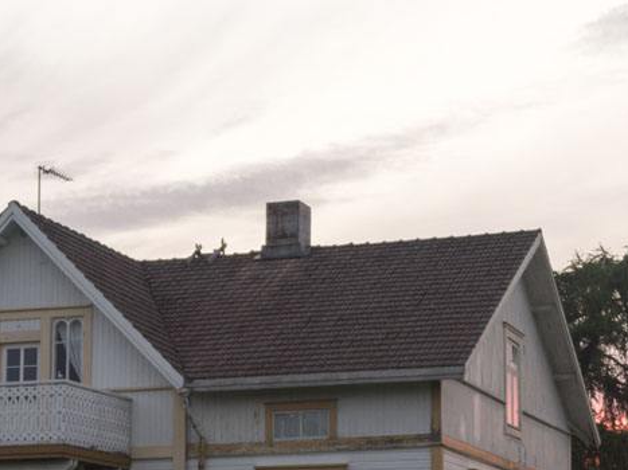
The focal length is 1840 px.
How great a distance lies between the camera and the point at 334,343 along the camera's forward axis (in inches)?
1178

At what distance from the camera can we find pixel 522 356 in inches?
1353

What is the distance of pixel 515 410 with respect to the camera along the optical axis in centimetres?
3350

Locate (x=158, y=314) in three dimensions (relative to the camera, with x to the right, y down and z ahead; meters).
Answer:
(-2.77, 1.42, 32.62)

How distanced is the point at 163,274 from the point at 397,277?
4.93 metres

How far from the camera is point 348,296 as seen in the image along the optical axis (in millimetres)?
31756

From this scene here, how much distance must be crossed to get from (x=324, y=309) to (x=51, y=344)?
4.70 m

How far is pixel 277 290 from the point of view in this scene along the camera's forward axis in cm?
3272

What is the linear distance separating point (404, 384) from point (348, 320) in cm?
202

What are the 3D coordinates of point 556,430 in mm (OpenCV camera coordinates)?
(4824, 3915, 37241)

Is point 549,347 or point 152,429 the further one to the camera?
point 549,347

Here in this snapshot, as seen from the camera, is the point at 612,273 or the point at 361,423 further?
the point at 612,273

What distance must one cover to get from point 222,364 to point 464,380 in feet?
12.9

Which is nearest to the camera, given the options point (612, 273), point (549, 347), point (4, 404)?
point (4, 404)

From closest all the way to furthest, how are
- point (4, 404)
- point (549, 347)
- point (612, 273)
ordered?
point (4, 404)
point (549, 347)
point (612, 273)

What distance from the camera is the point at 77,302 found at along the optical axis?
31.2 metres

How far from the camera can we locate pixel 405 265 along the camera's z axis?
107 feet

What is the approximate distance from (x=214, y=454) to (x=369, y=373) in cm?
312

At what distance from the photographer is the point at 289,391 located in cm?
2980

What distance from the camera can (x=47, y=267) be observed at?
3153 cm

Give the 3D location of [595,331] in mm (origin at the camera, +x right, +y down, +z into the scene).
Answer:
(7358, 2531, 49038)

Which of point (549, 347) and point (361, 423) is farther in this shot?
point (549, 347)

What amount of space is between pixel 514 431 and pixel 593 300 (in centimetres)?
1622
